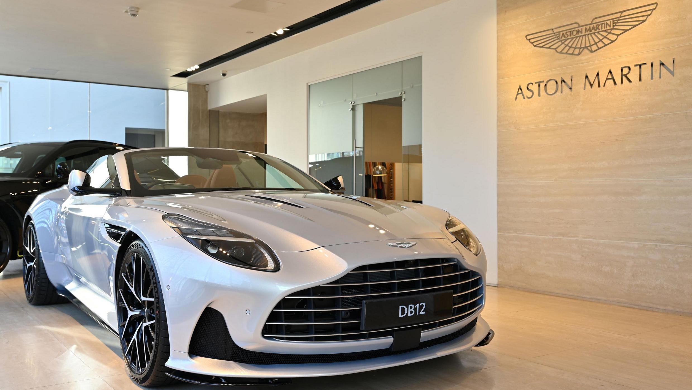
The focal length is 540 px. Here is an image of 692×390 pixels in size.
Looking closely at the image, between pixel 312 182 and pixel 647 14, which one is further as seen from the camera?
pixel 647 14

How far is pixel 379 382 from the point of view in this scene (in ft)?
7.36

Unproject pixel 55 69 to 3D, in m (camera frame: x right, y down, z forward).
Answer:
(-5.20, -2.24, 9.71)

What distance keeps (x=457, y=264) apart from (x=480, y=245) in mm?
352

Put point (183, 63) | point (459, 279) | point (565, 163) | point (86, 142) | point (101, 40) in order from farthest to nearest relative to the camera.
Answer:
1. point (183, 63)
2. point (101, 40)
3. point (86, 142)
4. point (565, 163)
5. point (459, 279)

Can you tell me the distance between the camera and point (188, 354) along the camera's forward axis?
1.86m

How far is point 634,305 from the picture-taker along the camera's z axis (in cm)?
416

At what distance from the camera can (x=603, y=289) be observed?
4.36 m

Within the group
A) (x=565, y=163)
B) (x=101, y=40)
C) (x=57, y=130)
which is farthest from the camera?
(x=57, y=130)

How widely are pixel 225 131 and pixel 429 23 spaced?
658 centimetres

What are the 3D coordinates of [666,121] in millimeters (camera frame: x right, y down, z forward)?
(2354, -542, 4001)

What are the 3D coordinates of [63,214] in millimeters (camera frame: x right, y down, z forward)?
(-1685, 117, 3228)

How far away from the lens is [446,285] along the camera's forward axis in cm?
210

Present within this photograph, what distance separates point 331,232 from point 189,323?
0.58 meters

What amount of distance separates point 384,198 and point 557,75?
8.68 ft

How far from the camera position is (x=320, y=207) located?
2320mm

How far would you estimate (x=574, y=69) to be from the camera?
4.59 metres

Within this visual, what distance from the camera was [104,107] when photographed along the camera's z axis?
11.5 metres

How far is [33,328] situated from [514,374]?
2684 mm

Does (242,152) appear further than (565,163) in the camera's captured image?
No

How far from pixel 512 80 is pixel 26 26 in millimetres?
6025

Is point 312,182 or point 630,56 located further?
point 630,56

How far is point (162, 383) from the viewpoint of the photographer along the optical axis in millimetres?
2052
